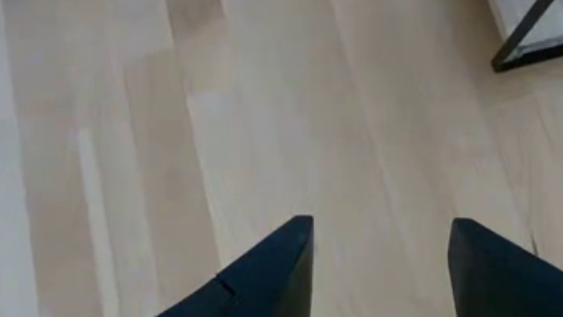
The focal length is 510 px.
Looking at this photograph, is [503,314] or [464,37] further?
[464,37]

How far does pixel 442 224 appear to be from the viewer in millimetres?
392

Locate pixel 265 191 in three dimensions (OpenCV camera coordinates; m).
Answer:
(-0.012, 0.026, 0.414)

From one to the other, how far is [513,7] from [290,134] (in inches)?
8.05

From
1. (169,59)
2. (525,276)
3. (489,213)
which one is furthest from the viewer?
(169,59)

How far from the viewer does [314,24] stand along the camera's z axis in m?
0.446

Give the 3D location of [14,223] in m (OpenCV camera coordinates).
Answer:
(-0.211, 0.051, 0.430)

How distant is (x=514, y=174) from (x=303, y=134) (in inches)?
6.89

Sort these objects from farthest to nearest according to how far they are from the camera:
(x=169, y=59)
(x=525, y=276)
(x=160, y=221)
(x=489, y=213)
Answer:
(x=169, y=59) → (x=160, y=221) → (x=489, y=213) → (x=525, y=276)

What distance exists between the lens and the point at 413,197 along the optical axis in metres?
0.400

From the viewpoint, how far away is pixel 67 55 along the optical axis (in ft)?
1.517

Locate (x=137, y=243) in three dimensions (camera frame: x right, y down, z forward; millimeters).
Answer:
(-111, 67, 415)

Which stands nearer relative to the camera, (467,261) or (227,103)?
(467,261)

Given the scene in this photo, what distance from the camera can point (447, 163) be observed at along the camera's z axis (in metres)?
0.403

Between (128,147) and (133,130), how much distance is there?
0.015 meters

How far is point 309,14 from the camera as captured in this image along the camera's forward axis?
44.8cm

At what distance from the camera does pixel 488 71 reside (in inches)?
16.47

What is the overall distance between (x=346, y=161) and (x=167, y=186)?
14.5 centimetres

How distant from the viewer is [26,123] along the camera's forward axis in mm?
451

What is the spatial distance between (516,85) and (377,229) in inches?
6.71

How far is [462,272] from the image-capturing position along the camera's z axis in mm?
93

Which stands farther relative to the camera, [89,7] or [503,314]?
[89,7]

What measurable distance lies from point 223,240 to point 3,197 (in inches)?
7.20
